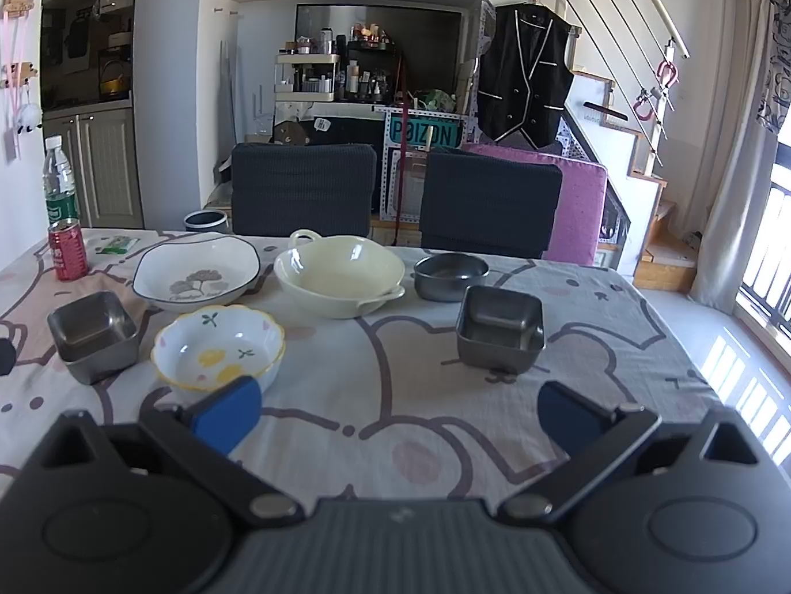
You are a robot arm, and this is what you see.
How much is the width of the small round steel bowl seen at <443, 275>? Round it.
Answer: 10 centimetres
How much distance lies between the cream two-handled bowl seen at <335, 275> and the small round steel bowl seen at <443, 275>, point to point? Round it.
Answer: 16 centimetres
